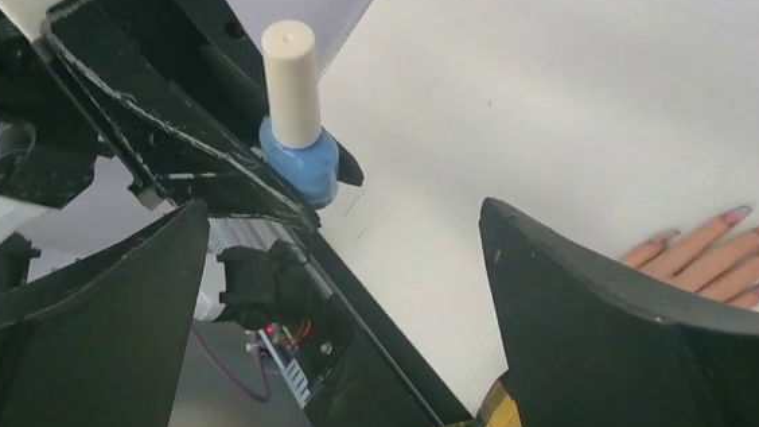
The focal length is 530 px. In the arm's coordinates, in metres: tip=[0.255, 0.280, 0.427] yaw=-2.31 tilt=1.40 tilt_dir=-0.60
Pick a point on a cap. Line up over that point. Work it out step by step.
Cap: pixel (291, 81)
Spot straight below the gripper: (657, 342)
Offset right in the image ≈ 0.001 m
Offset up in the image ≈ 0.030 m
Image right, in the arm's axes = (cos(yaw), sin(yaw)) = (cos(-2.31), sin(-2.31)) = (-0.674, -0.739)
Image up, in the arm's axes = (-sin(yaw), cos(yaw)) = (0.739, -0.674)
Move = offset right · image right + offset up · image up = 0.001 · (-0.674, -0.739) + 0.030 · (0.739, -0.674) = (0.021, -0.021) m
Goal = tip + move = (0.255, 0.280) + (0.021, -0.021) = (0.276, 0.259) m
Length of the move = √(0.021² + (-0.021)²) = 0.030 m
Lined up before moving (within 0.02 m)? 0.030 ≥ 0.02, so no
